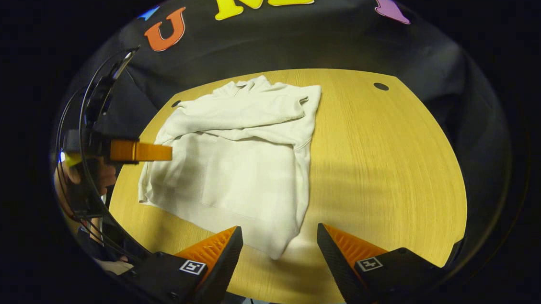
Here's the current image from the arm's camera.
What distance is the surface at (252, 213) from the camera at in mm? around 217 millimetres
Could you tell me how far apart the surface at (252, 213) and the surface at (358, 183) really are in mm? around 179 millimetres
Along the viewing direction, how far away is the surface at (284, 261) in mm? around 166 millimetres
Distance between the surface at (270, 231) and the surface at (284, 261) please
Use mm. around 59 millimetres
